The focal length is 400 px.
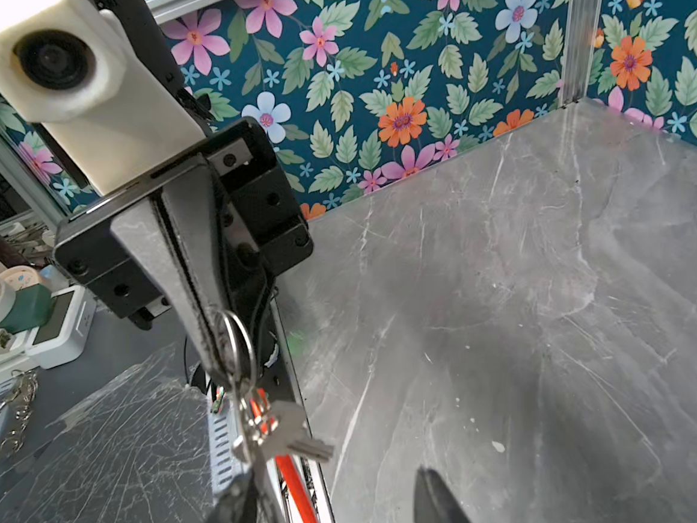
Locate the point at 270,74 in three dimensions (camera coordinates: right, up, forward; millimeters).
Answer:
(-134, 302, 688)

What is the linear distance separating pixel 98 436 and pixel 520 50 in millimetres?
960

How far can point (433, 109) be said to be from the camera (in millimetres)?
822

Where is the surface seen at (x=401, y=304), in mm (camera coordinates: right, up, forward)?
(78, -59, 598)

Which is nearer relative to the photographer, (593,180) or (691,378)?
(691,378)

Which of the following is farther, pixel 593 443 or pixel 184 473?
pixel 184 473

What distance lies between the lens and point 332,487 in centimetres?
45.1

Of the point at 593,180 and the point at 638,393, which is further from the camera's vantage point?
the point at 593,180

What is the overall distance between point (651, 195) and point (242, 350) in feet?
2.309

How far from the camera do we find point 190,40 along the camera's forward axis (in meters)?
0.620

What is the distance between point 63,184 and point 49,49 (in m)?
0.673

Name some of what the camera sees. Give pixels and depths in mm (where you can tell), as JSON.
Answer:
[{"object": "grey table", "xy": [604, 318], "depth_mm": 511}, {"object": "keys", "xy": [282, 432]}, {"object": "split ring", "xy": [232, 331]}]

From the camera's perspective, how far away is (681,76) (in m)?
0.676

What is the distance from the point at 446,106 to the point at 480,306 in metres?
0.442

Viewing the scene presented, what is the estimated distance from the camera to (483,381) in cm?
49.2

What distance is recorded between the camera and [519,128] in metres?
0.823

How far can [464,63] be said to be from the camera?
0.789m

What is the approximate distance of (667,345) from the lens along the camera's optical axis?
0.471 m
